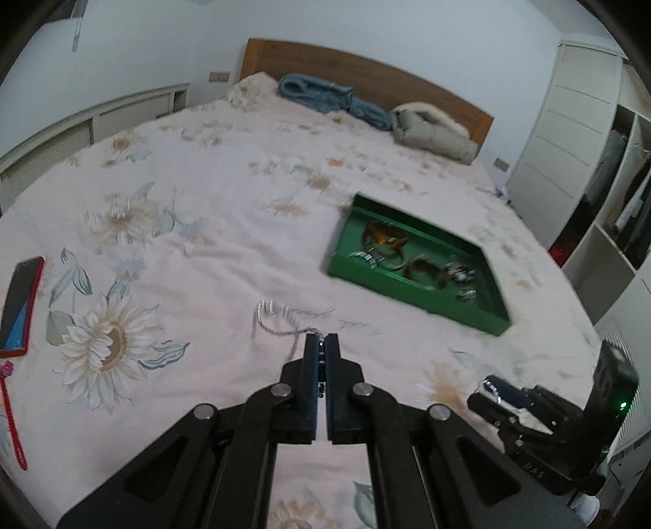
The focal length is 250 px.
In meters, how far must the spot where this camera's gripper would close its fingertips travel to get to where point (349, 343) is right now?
0.13

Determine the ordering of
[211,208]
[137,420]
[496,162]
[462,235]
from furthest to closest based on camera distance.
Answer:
[496,162] → [462,235] → [211,208] → [137,420]

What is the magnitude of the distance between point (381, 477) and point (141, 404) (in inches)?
8.32

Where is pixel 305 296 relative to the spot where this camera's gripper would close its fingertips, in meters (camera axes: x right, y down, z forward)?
(-0.020, -0.009, 0.154)

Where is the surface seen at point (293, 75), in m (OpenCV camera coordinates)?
(-0.161, -1.090, 1.050)

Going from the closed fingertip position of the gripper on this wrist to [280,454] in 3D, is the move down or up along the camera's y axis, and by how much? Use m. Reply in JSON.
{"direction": "down", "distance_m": 0.110}

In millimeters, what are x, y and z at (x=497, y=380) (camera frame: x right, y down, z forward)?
(171, 104, 185)

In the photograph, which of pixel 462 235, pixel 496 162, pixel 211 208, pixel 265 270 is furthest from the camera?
pixel 496 162

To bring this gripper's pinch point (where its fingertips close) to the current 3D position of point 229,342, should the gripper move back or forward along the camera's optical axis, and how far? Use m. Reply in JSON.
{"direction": "forward", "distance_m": 0.090}

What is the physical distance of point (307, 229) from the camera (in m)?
0.38

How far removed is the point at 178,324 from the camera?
0.22 m

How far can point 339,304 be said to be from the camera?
11.37 inches

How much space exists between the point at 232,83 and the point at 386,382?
6.649 feet

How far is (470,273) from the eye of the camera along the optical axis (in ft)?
1.35

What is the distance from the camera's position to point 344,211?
1.487 ft

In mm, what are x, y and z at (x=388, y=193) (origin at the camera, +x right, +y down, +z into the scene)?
(164, -200, 586)

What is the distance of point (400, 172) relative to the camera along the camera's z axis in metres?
0.77

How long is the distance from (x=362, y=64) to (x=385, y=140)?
0.71 m

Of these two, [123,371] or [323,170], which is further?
[323,170]

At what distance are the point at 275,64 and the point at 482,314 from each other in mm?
1831

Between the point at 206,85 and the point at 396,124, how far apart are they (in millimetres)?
1449

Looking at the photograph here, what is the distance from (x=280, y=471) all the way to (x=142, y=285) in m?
0.24

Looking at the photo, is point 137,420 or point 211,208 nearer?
point 137,420

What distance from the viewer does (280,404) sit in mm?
72

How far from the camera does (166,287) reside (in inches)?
9.48

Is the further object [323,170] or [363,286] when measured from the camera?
[323,170]

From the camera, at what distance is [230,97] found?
3.313 feet
